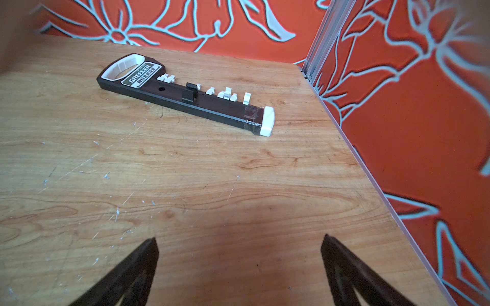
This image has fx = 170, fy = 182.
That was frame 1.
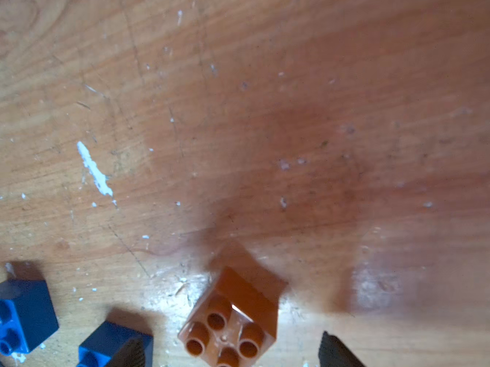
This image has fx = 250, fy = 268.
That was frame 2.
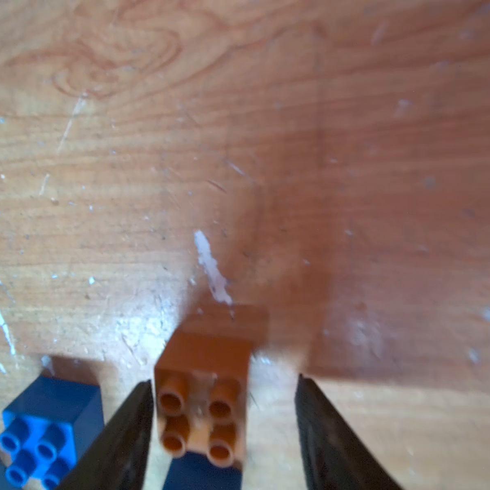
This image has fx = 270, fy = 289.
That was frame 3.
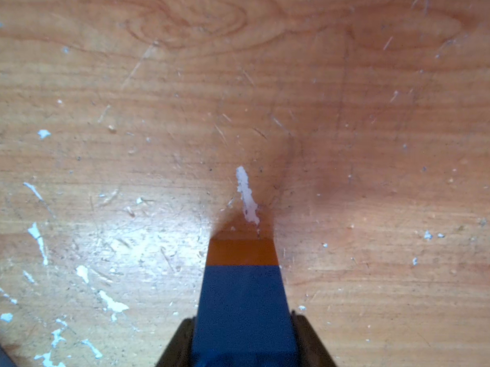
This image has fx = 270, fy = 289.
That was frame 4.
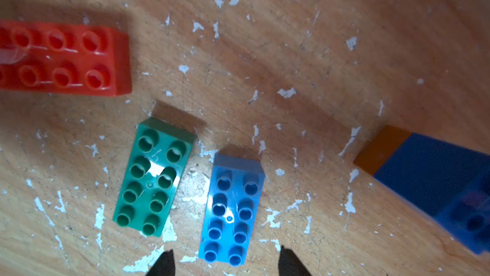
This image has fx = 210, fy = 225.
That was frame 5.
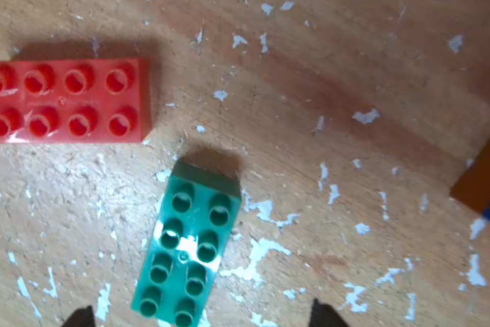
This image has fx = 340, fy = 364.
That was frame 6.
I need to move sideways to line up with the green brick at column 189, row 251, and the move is 0.7 centimetres left.
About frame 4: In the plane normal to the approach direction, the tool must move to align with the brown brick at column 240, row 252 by 0.2 centimetres left and 0.5 centimetres up.
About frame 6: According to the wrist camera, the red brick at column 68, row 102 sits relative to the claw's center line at 3.6 centimetres up.
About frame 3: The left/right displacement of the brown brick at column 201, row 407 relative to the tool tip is 0.8 centimetres left.
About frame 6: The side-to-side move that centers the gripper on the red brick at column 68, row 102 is 5.5 centimetres left.
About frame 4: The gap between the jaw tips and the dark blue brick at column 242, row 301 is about 1.0 centimetres.
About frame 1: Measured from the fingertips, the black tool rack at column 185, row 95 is 21.5 centimetres away.
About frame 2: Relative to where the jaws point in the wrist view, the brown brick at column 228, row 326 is 0.4 centimetres up.
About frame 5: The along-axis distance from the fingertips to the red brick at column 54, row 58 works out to 4.8 centimetres.
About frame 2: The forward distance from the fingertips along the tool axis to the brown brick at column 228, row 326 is 0.7 centimetres.
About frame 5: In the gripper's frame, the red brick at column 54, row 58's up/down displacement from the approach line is 7.6 centimetres up.
